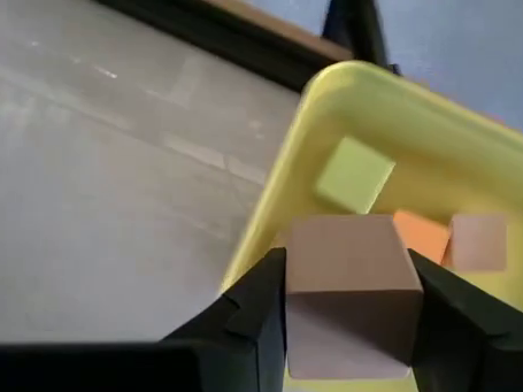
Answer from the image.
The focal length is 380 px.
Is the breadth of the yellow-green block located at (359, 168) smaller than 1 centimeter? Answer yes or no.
no
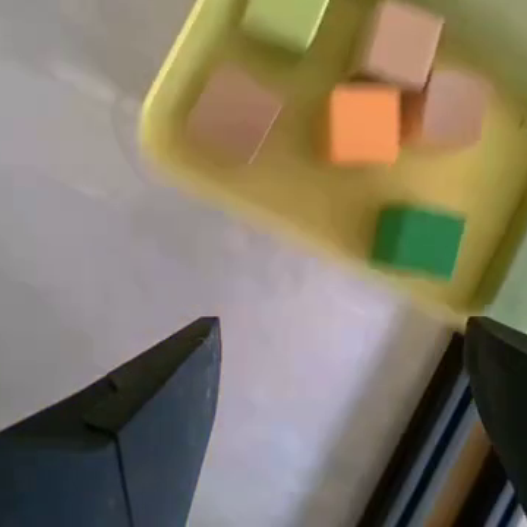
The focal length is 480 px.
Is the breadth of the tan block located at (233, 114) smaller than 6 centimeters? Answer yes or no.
yes
